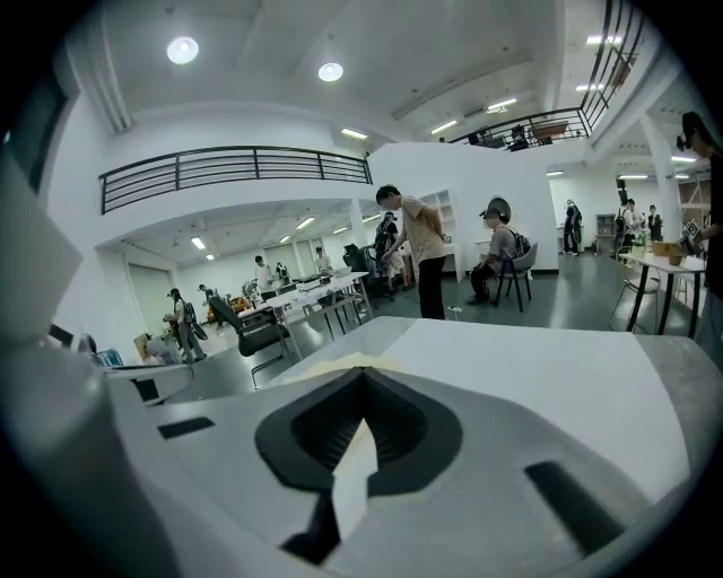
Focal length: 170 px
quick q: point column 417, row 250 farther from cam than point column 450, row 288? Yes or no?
No
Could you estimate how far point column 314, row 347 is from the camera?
That's 210 centimetres.
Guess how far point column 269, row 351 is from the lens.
235 centimetres.
